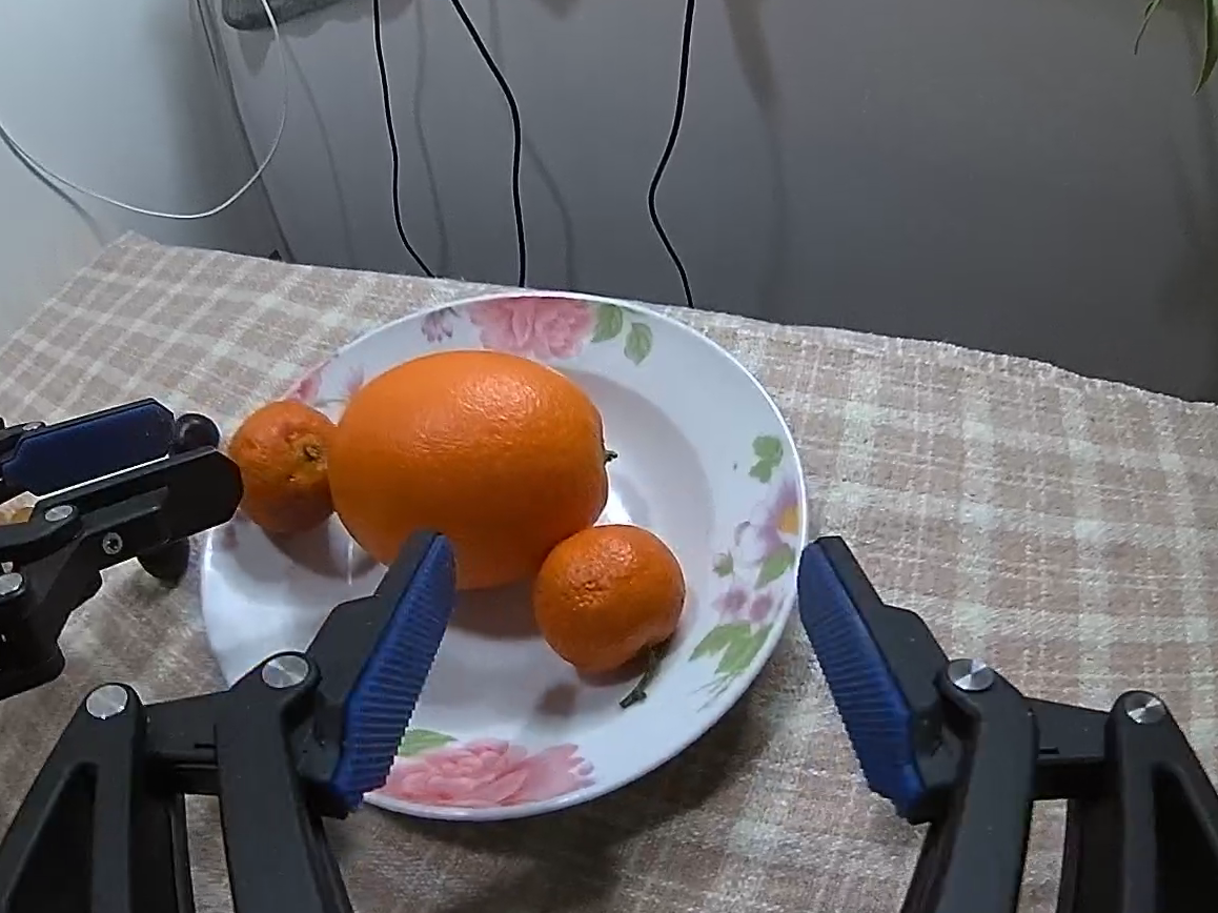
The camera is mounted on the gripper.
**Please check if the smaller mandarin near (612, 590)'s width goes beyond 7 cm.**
no

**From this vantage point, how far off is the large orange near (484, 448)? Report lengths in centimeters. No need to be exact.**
15 cm

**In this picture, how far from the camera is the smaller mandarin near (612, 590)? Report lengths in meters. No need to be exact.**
0.14 m

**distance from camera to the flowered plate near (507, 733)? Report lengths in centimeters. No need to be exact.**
14 cm

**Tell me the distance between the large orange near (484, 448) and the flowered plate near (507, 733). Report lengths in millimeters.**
70 mm

